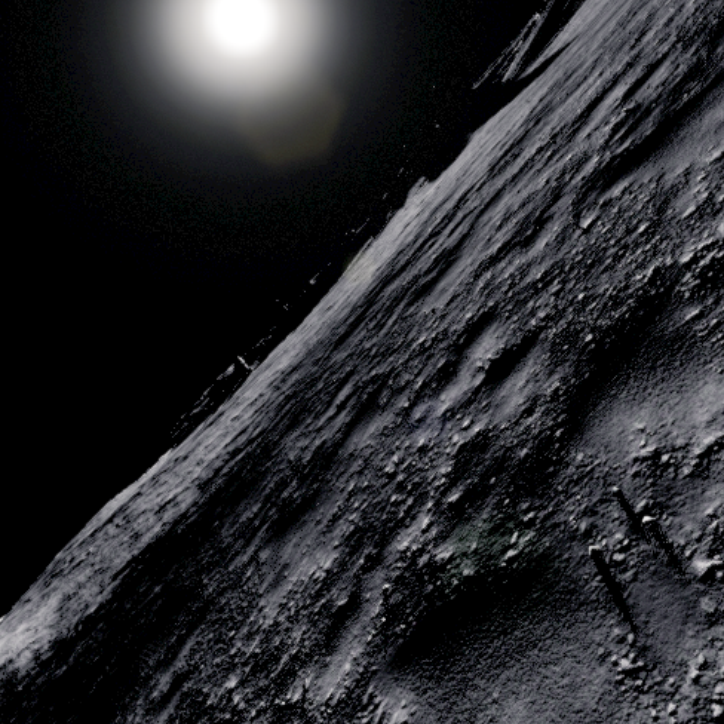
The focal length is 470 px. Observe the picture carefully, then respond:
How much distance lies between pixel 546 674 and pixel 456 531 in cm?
115

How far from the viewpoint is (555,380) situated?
311 centimetres

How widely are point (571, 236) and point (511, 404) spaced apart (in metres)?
1.84

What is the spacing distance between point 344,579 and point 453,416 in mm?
1622

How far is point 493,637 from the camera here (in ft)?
7.64

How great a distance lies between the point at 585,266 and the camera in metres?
3.65

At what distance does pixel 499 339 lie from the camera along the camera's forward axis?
4222 mm

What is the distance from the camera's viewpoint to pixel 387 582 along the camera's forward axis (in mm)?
3454

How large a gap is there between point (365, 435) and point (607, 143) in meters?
4.30

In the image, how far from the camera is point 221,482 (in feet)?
41.2

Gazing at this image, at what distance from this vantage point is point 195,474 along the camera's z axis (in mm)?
18077

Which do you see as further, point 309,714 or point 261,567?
point 261,567

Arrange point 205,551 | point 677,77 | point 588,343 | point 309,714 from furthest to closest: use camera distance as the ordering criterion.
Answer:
point 205,551
point 677,77
point 309,714
point 588,343

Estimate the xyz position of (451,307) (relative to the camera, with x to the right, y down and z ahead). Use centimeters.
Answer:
(115, -70, 595)

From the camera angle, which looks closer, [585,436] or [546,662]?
[546,662]

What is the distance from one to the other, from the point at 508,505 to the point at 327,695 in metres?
1.79

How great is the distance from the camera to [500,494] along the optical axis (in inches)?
115

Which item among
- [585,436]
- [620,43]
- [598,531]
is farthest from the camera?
[620,43]

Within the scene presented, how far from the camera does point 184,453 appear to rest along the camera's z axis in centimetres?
2646

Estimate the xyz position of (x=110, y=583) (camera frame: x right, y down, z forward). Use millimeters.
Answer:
(-7813, 6876, 15808)

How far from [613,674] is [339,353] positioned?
9412 mm

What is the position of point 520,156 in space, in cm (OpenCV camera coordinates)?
(289, -376, 828)

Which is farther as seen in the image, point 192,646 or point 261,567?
point 192,646
